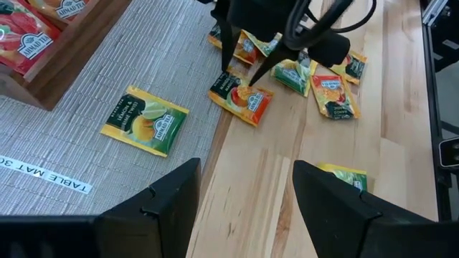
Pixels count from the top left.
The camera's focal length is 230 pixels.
**Are the gripper fingertips closer than 80 mm to the yellow-green packet near (144, 121)?**
Nope.

